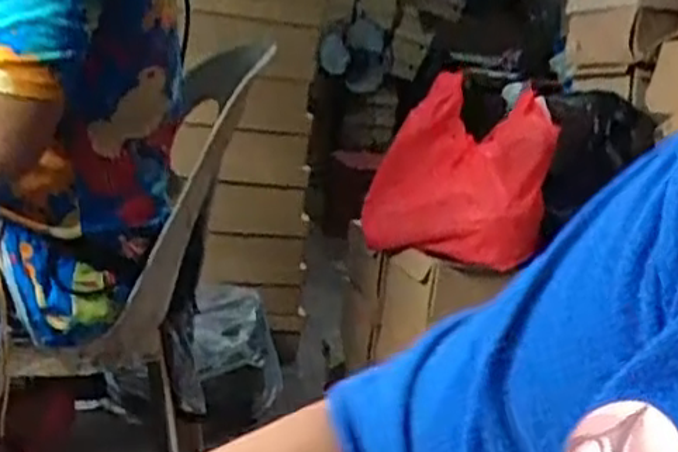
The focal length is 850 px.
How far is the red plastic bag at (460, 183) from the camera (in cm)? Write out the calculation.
Opposite edges: (460, 70), (426, 252)
Real size ~ 24.5 cm
Size in pixels = sqrt((460 - 426)**2 + (252 - 70)**2) = 185 px
Depth = focal length * real size / size in pixels = 850 * 24.5 / 185 = 112.6 cm
